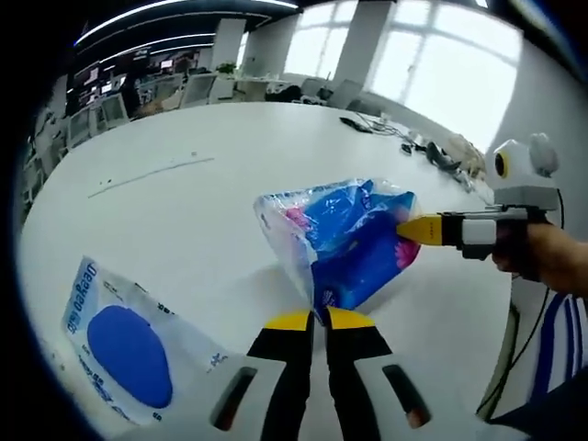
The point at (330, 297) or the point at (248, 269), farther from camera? The point at (248, 269).
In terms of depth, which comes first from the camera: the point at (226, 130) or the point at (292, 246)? The point at (292, 246).
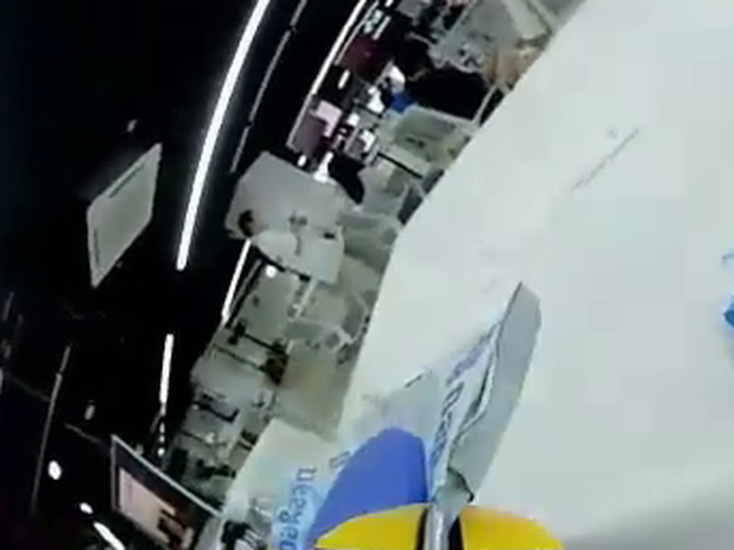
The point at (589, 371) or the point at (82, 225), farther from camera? The point at (82, 225).
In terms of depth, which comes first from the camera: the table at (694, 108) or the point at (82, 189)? The table at (694, 108).
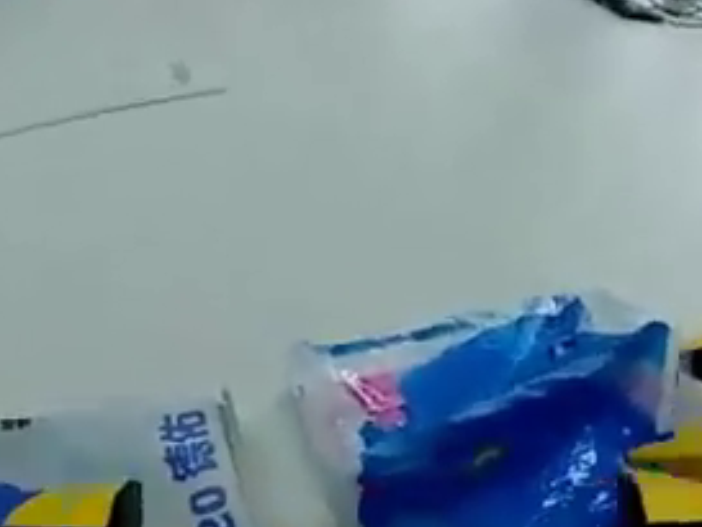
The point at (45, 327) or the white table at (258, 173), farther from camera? The white table at (258, 173).
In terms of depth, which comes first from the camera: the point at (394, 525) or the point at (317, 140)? The point at (394, 525).
